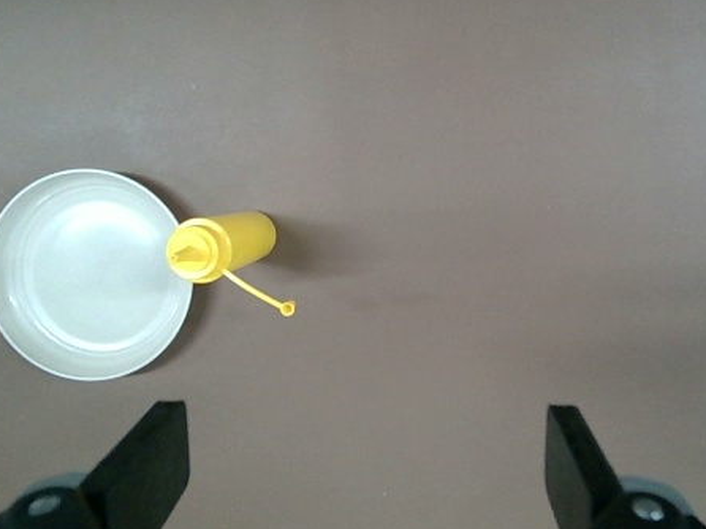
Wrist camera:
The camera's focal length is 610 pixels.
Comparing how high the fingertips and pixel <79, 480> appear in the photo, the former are higher.
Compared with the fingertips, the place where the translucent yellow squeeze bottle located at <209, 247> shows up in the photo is higher.
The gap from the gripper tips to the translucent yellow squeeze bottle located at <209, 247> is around 30 centimetres.
